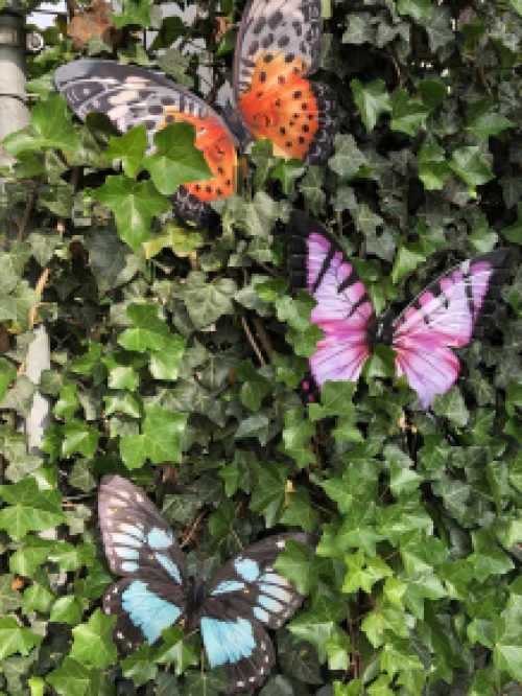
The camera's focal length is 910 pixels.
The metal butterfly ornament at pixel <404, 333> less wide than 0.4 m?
Yes
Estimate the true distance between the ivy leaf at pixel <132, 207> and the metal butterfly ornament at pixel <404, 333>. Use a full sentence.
The segment joining the ivy leaf at pixel <132, 207> and the metal butterfly ornament at pixel <404, 333> has a length of 0.43 m.
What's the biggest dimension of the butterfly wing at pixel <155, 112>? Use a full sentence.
Tip to tip, the butterfly wing at pixel <155, 112> measures about 0.27 m.
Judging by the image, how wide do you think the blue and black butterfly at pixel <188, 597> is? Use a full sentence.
In reality, the blue and black butterfly at pixel <188, 597> is 0.31 m wide.
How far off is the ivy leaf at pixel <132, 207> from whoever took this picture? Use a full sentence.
Looking through the camera, the ivy leaf at pixel <132, 207> is about 1.18 m away.
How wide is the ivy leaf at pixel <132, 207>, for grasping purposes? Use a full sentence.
The ivy leaf at pixel <132, 207> is roughly 0.09 m across.
